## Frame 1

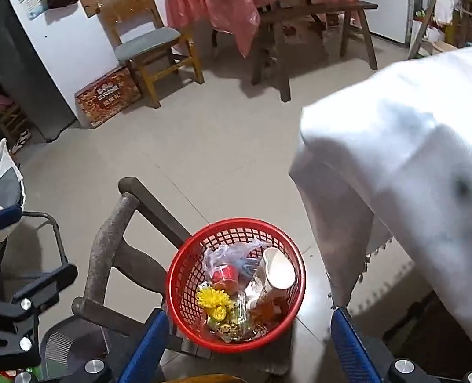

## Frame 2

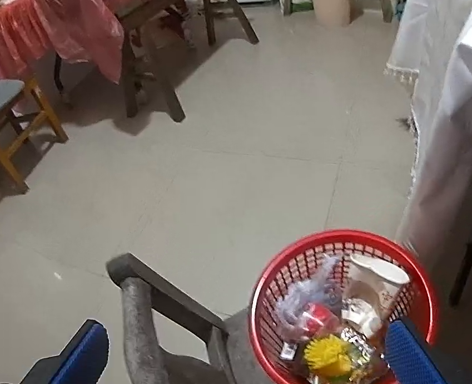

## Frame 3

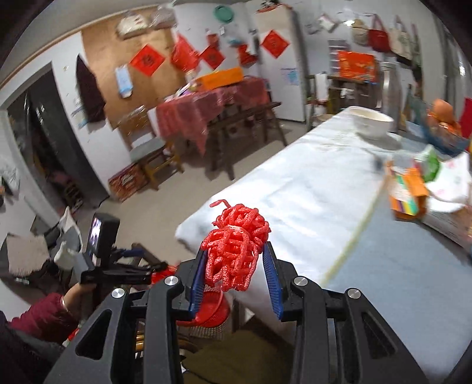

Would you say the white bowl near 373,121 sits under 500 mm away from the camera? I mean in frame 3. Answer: yes
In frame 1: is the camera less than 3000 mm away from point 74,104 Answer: yes
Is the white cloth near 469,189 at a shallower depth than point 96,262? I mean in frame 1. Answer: yes
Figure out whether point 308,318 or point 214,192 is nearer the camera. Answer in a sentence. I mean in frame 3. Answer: Measured from the camera, the closer of point 214,192 and point 308,318 is point 308,318.
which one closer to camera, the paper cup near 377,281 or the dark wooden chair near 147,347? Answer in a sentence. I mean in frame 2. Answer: The paper cup near 377,281 and the dark wooden chair near 147,347 differ in depth, and the closer of them is the dark wooden chair.
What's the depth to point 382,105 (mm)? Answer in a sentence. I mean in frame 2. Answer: Measured from the camera, point 382,105 is 1245 mm away.
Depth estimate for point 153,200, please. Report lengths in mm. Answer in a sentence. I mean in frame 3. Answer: Relative to the camera, point 153,200 sits at a depth of 1642 mm.
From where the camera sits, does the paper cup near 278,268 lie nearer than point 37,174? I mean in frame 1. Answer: yes
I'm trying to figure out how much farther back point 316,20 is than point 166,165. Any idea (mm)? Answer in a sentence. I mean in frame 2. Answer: Depth-wise, point 316,20 exceeds point 166,165 by 725 mm.
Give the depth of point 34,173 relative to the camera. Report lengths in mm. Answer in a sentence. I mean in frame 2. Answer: Looking through the camera, point 34,173 is about 1468 mm away.
